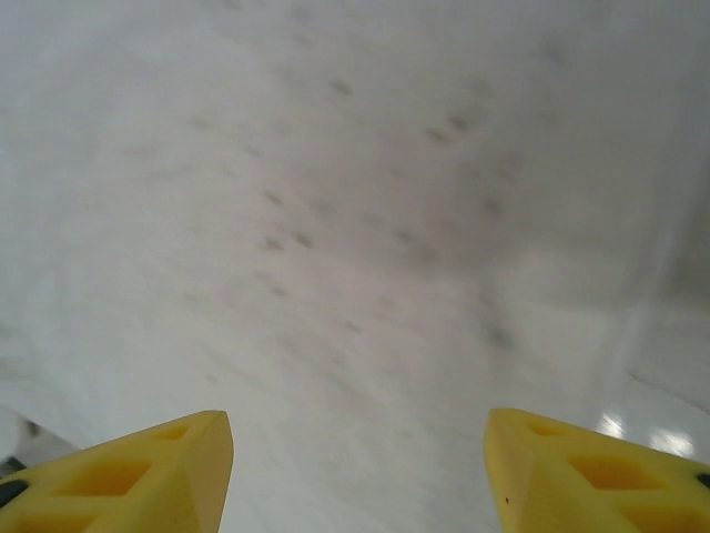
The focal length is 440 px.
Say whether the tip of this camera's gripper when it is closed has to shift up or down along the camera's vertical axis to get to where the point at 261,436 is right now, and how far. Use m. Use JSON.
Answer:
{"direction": "down", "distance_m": 0.046}

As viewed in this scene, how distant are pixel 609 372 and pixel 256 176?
0.139 meters

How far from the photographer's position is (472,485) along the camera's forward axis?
0.157 metres

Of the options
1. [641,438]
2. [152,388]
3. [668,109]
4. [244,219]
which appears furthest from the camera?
[152,388]

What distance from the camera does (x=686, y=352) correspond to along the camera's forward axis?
0.377ft

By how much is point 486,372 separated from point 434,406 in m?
0.025

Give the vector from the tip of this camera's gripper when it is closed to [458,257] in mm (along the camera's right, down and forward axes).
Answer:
(33, -39, 47)

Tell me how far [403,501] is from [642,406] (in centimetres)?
9.7

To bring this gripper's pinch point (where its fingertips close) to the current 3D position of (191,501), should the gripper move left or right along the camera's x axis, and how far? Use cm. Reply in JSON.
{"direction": "left", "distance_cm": 2.8}

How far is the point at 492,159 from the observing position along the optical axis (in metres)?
0.128

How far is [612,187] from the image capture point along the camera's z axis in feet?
0.374

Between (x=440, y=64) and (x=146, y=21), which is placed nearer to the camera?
(x=440, y=64)

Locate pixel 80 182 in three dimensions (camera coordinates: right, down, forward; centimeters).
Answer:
(-14.7, -4.7, 23.6)

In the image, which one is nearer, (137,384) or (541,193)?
(541,193)

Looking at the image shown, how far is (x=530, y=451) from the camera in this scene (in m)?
0.070

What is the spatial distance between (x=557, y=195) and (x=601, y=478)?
7.6cm

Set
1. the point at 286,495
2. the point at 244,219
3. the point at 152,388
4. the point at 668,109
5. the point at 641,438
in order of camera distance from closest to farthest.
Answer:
the point at 668,109 → the point at 641,438 → the point at 244,219 → the point at 286,495 → the point at 152,388

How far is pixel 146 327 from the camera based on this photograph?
0.234 m

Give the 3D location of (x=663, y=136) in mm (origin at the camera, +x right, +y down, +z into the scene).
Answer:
(78, -33, 106)

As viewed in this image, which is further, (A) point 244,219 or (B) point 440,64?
(A) point 244,219

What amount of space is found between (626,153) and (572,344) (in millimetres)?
55

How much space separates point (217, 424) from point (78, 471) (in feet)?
0.082

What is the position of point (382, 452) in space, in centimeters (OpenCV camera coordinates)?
(1.3, 7.4, 17.3)

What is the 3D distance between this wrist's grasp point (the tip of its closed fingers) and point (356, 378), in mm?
79

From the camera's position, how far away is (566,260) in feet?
0.407

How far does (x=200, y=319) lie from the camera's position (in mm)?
210

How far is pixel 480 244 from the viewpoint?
135 mm
